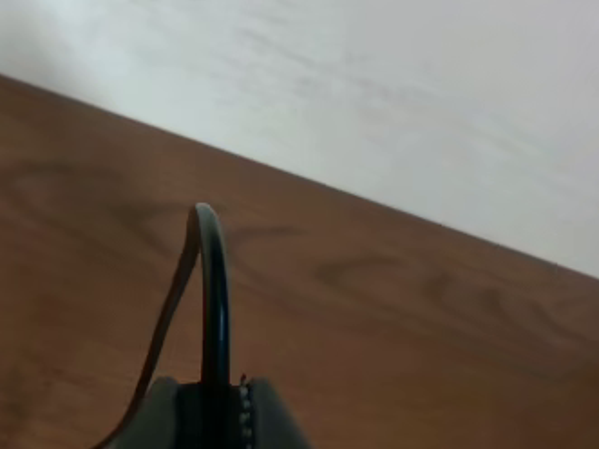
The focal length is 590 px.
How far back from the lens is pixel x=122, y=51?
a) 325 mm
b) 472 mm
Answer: b
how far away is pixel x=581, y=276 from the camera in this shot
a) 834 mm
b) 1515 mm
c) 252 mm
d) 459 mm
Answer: a
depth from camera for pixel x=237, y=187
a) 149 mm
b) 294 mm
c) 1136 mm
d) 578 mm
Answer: d
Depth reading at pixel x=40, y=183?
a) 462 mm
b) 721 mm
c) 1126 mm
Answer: a
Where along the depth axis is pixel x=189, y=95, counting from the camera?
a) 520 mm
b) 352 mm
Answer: a
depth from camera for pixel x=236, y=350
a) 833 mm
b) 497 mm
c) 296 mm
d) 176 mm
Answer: b
